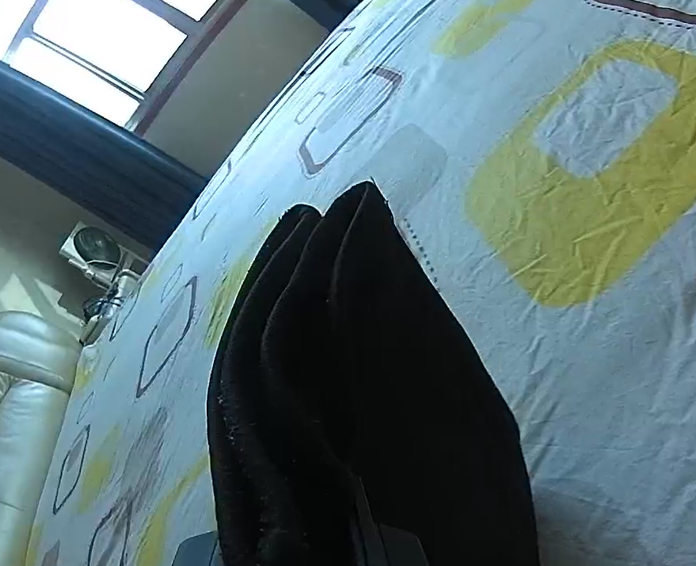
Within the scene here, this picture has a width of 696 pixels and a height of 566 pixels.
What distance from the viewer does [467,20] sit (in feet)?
2.268

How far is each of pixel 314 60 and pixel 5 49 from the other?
8.678 ft

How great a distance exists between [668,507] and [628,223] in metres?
0.180

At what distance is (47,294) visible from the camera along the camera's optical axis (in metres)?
2.521

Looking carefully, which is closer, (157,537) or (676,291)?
(676,291)

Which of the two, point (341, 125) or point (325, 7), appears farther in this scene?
point (325, 7)

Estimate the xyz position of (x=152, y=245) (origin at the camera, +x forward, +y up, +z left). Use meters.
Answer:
(3.199, 0.297, 1.346)

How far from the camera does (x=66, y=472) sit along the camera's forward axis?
3.813 feet

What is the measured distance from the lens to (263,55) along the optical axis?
290.7 cm

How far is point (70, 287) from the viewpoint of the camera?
269.2 cm

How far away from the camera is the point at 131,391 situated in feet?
3.241

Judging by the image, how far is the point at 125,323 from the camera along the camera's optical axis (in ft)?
5.039

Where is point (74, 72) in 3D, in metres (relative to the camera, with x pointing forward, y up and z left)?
(2.725, 1.533, 1.776)

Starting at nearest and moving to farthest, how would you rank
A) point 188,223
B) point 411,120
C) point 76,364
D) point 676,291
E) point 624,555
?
point 624,555
point 676,291
point 411,120
point 188,223
point 76,364

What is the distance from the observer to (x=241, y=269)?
826 mm

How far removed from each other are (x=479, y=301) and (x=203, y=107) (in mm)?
3084

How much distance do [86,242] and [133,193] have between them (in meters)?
0.482

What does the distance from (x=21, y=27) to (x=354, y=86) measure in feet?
10.005

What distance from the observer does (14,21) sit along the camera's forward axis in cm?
243.3

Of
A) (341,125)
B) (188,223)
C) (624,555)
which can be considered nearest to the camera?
(624,555)

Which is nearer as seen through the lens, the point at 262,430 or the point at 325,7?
the point at 262,430

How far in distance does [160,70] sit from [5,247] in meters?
1.542

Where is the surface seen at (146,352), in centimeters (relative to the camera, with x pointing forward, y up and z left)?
(105.0, -15.1, 46.5)
